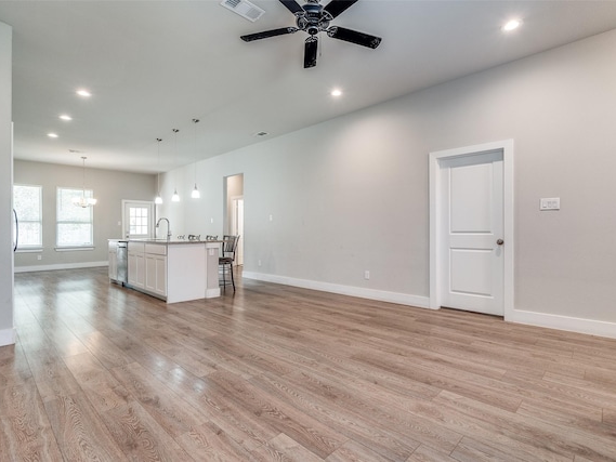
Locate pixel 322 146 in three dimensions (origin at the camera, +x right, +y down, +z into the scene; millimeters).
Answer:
(260, -1505, 5608)

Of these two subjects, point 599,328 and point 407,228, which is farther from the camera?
point 407,228

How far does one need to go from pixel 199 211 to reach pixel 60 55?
551 centimetres

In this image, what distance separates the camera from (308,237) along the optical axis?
5.82 metres

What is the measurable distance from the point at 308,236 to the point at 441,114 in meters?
2.96

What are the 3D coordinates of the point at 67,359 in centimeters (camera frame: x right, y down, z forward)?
(-198, 106, 266)

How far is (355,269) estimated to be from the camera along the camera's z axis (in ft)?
16.6

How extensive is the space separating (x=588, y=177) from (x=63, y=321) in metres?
5.93

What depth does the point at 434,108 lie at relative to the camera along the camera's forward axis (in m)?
4.14

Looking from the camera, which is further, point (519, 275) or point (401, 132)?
point (401, 132)

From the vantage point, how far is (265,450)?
1.52 meters

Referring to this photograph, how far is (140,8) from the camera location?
9.06 feet

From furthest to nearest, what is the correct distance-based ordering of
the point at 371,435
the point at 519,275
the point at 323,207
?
the point at 323,207, the point at 519,275, the point at 371,435

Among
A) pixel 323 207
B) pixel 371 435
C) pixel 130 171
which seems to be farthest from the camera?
pixel 130 171

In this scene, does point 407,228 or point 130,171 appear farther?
point 130,171

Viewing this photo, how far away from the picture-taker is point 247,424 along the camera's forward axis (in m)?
1.73

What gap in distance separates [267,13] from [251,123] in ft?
9.60

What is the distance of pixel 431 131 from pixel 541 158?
1.33 m

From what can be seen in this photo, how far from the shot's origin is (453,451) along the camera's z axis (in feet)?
4.89

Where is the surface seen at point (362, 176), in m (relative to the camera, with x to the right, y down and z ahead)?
(0.87, -0.86, 4.98)

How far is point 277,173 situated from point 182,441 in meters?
5.33

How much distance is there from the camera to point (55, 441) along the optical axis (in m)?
1.62

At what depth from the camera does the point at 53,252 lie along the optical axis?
9019 millimetres
